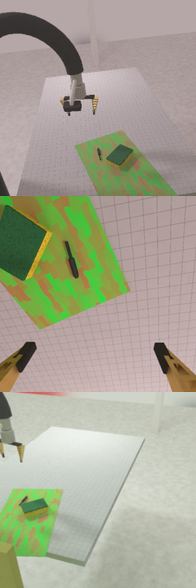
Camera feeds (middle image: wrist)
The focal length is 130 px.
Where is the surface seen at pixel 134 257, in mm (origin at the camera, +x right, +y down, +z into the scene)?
(71, -69, 243)

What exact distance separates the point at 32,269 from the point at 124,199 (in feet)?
0.656

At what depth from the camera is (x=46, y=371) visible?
1.270 feet

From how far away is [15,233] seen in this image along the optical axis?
0.703ft

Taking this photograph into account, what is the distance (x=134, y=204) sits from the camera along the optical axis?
0.212 metres

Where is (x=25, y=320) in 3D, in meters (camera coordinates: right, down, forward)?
(-0.170, 0.064, 0.321)

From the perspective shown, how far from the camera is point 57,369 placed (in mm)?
381

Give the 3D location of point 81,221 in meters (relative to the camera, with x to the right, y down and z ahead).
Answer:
(-0.027, -0.124, 0.225)

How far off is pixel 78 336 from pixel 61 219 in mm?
253

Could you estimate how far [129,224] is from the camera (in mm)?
223

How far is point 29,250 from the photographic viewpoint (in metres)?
0.223

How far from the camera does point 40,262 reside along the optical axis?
259 millimetres

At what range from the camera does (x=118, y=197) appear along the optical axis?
210mm

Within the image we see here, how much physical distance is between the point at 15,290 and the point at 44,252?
0.357 ft

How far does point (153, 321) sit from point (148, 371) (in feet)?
0.546

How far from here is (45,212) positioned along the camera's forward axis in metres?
0.225
